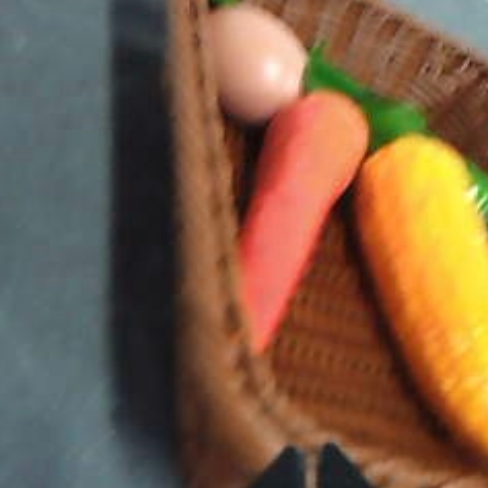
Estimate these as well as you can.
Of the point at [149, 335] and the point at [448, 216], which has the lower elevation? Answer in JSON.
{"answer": "point at [149, 335]"}

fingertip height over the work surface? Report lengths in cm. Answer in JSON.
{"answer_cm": 12.7}

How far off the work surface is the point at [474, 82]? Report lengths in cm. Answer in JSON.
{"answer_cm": 5.3}

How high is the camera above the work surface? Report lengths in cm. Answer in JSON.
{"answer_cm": 21.2}

